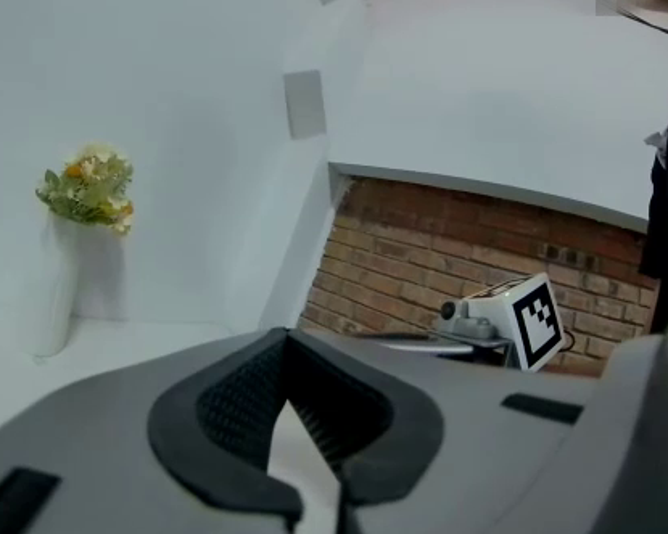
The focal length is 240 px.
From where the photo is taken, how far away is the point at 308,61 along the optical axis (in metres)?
0.600

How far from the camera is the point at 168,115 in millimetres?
386

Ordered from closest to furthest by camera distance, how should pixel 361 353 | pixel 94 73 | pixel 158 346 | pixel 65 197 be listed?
pixel 361 353 → pixel 65 197 → pixel 94 73 → pixel 158 346

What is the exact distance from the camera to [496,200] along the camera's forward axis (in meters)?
0.712

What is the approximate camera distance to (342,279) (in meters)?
0.855

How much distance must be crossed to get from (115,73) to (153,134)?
15.4 cm

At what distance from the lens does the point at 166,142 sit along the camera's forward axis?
0.411 meters

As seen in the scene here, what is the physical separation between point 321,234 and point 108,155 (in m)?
0.713

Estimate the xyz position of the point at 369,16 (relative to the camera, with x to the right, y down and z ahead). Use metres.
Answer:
(0.215, -1.064, 0.729)

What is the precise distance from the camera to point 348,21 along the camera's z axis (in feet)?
2.027

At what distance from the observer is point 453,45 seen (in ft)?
2.134

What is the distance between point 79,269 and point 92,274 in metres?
0.031

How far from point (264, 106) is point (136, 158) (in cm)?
43.8

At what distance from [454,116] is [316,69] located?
0.451 metres

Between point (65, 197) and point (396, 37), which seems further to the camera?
point (396, 37)

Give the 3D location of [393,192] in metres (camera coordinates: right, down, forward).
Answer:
(0.217, -0.258, 0.835)

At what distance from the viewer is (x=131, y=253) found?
429 millimetres

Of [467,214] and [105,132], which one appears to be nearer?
[105,132]

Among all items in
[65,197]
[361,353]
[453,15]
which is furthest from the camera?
[453,15]

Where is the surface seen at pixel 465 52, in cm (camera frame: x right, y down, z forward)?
(52.2, -72.9, 63.4)

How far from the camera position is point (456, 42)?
0.647 meters

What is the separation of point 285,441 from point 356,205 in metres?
0.740

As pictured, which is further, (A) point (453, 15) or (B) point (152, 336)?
(A) point (453, 15)
